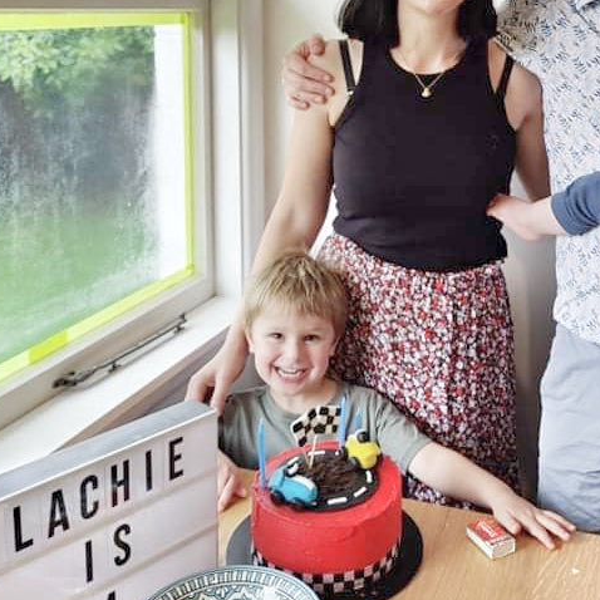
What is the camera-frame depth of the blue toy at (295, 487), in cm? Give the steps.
Edges: (275, 469), (309, 508)
Real size parallel to the image plane: about 6.2 cm
Size in the image = sqrt((309 - 275)^2 + (508 - 469)^2) = 52 px
Focal length: about 960 px
Distance = focal length * real size / size in the image = 960 * 6.2 / 52 = 114.5 cm
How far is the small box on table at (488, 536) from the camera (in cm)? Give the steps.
Edges: (472, 522), (510, 554)
Real size parallel to the image plane: about 6.6 cm
Size in the image = sqrt((510 - 472)^2 + (554 - 522)^2) = 50 px
Distance = focal length * real size / size in the image = 960 * 6.6 / 50 = 126.7 cm
